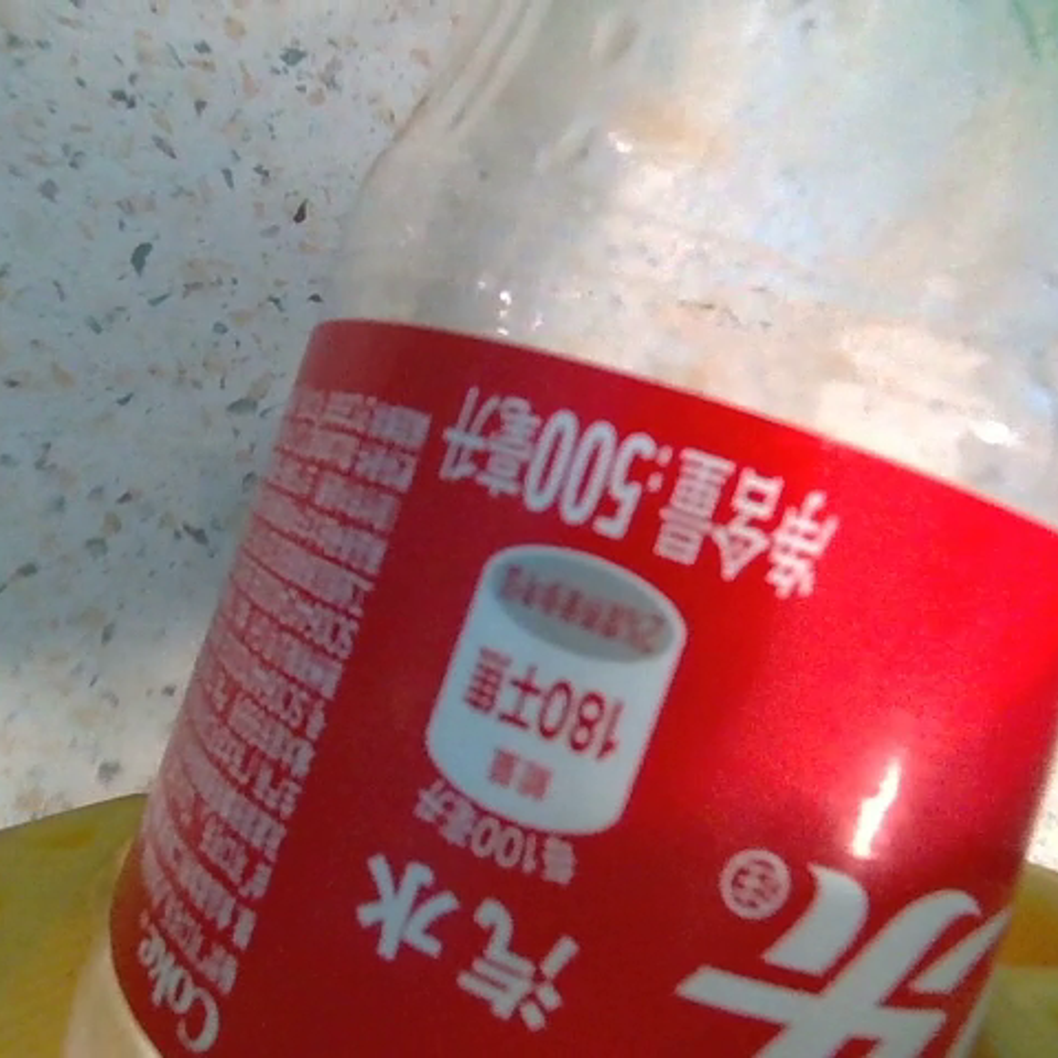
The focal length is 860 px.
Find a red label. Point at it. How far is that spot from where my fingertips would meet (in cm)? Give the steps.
Where the fingertips would meet: pixel (459, 842), depth ≈ 9.3 cm
Red label: pixel (620, 717), depth ≈ 5.3 cm
Forward = object depth - fingertip depth = 5.3 - 9.3 = -4.0 cm
Right of the fingertips ≈ 0.9 cm
Down from the fingertips ≈ -2.3 cm
Distance = √(forward² + right² + down²) = √((-4.0)² + 0.9² + (-2.3)²) = 4.7 cm
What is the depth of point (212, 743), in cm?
6.6
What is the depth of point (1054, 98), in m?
0.15
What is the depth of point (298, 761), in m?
0.06
